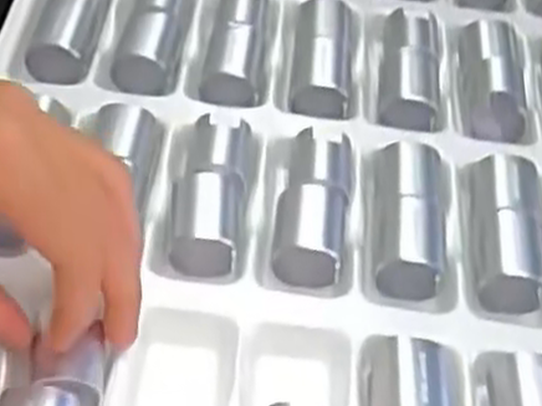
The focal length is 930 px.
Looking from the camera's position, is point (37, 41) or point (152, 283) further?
point (37, 41)

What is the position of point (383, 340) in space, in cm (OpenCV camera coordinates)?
(4.4, 5.4, 35.8)

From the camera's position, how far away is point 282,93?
45.4cm

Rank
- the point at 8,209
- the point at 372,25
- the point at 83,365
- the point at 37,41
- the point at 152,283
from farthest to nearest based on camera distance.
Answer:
the point at 372,25 → the point at 37,41 → the point at 152,283 → the point at 83,365 → the point at 8,209

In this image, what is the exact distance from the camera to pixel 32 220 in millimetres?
288

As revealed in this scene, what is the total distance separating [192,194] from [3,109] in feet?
0.386

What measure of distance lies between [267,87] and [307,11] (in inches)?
2.54

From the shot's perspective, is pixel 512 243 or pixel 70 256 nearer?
pixel 70 256

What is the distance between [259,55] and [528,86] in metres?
0.136

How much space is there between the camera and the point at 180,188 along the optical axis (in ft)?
1.311

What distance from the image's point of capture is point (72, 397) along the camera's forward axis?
1.070 feet

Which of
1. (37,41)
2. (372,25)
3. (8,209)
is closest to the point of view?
(8,209)

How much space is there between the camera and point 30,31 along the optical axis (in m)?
0.456

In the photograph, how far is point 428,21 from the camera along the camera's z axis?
0.491 m

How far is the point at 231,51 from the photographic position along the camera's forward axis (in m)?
0.455

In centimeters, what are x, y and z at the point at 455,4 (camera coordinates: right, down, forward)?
(10.2, -10.9, 52.5)

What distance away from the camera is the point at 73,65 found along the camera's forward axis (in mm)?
453

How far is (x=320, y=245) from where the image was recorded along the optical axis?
0.379m

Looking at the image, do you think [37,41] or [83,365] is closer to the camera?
[83,365]

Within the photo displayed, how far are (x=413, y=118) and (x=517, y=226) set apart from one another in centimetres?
8.2

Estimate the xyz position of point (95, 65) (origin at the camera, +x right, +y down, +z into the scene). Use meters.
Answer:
(-0.086, -0.067, 0.457)

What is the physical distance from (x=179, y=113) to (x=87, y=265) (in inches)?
5.89

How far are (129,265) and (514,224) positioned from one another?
6.66 inches
